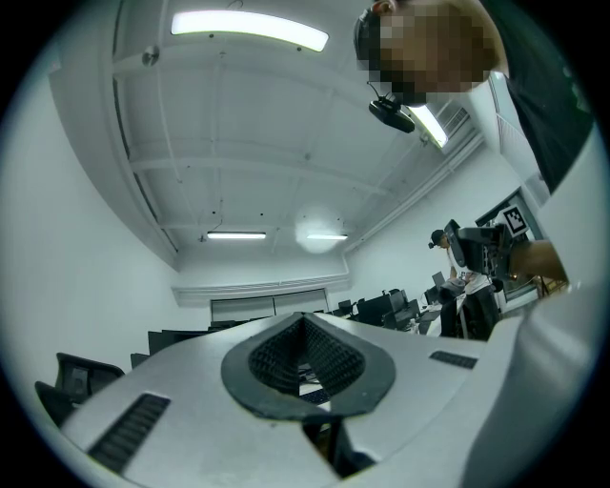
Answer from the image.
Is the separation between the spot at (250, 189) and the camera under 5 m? yep
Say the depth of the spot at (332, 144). 2.13 m
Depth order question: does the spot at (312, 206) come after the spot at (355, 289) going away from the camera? nope
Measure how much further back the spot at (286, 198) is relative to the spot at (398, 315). 1.86 m
